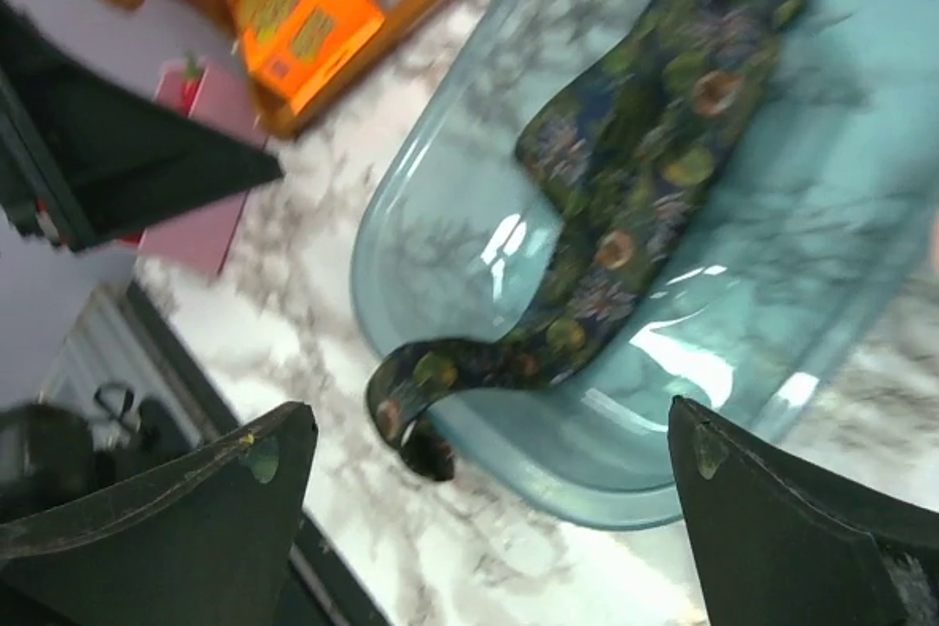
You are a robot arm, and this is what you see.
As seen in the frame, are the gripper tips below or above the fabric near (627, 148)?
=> below
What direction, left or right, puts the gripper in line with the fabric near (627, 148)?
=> right
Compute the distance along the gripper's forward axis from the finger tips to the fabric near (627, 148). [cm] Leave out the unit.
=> 19.6
